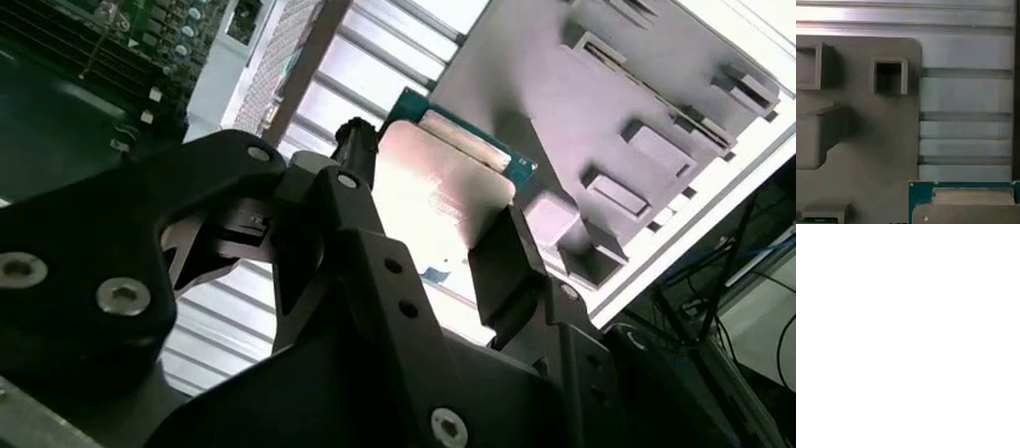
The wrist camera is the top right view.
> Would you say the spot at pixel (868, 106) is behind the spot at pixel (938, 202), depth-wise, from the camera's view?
Yes.
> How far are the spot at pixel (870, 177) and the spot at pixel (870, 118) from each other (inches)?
2.0 in.
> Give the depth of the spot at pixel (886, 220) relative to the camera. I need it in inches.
15.8 in.
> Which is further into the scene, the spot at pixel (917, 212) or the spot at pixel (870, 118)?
The spot at pixel (870, 118).
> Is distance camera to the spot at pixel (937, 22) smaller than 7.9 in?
No.
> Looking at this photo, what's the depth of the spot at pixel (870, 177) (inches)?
15.8 in.
